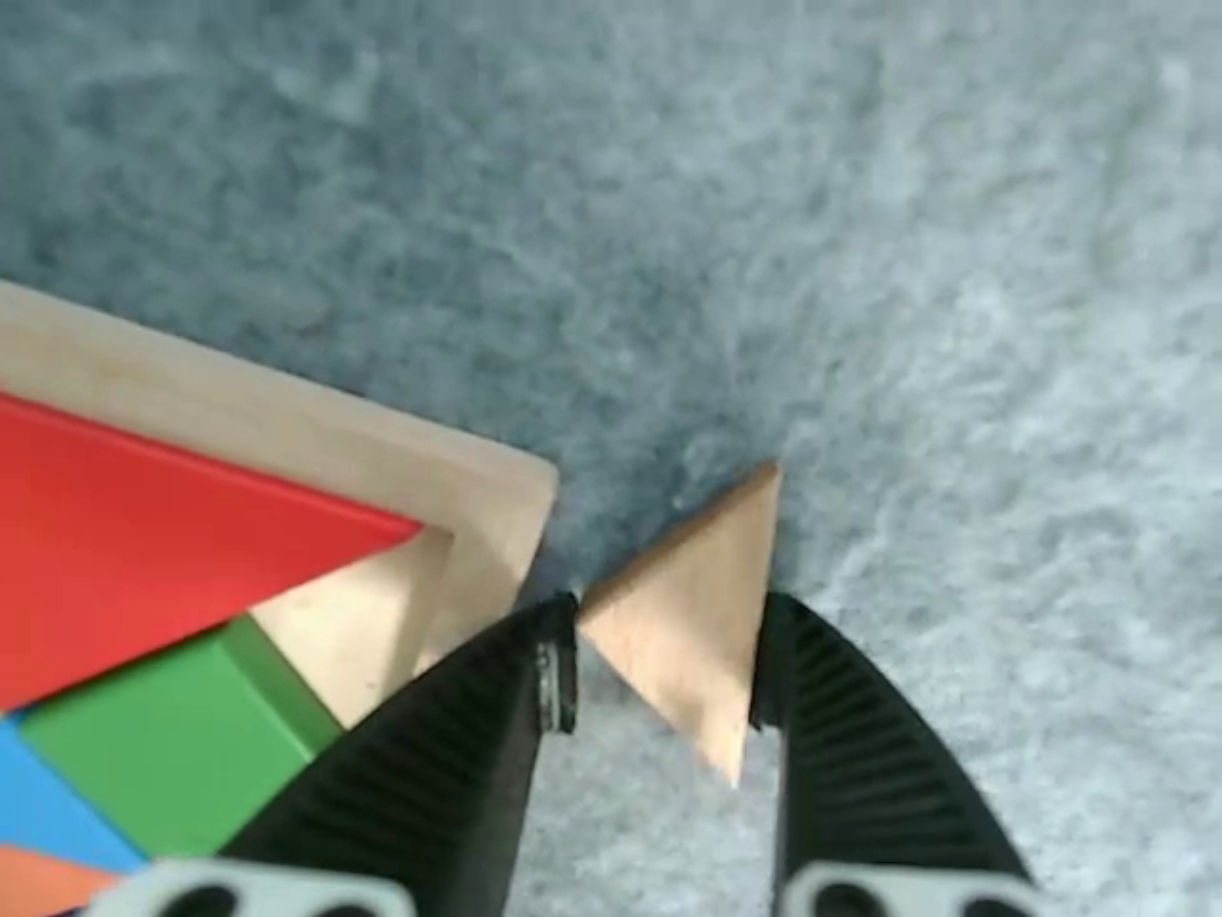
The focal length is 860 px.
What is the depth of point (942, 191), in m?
0.094
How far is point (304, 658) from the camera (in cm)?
12.2
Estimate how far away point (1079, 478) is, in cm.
10.9
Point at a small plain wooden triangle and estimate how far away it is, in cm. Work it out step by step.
Location: (688, 602)
Endpoints: (583, 600), (761, 625)
Apparent size = sqrt((761 - 583)^2 + (625 - 600)^2) = 180 px
Physical size: about 2.3 cm
Distance = focal length * physical size / apparent size = 860 * 2.3 / 180 = 11.0 cm
